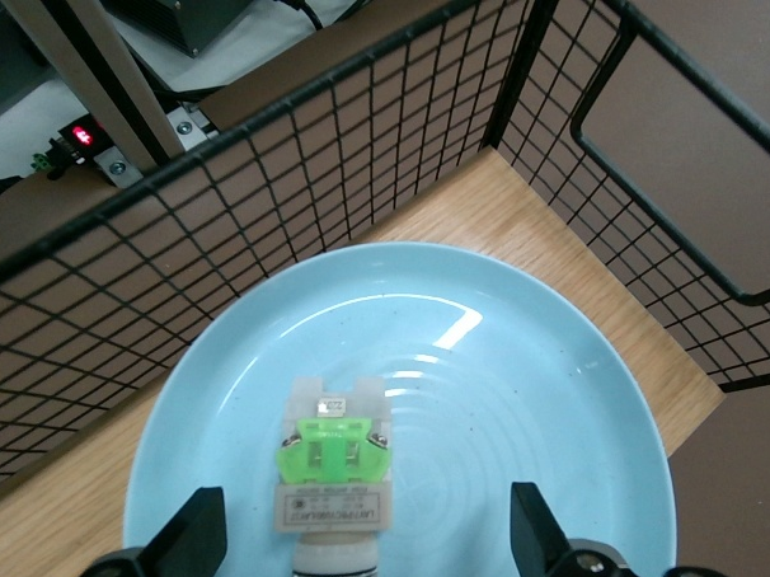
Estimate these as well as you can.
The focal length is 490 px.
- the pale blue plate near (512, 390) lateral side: right
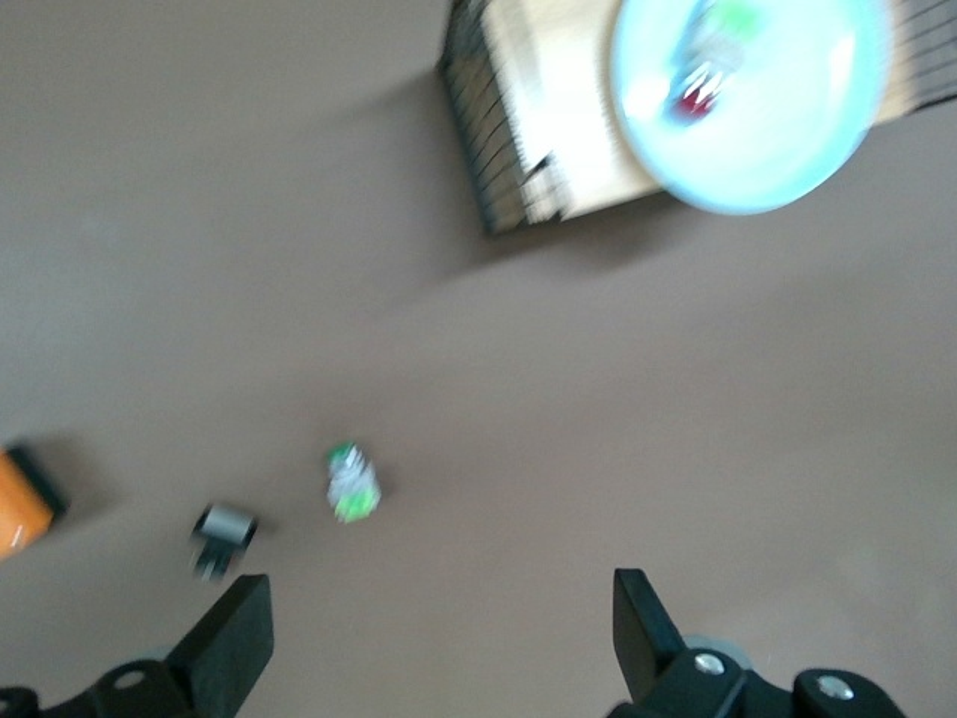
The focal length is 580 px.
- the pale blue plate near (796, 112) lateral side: right
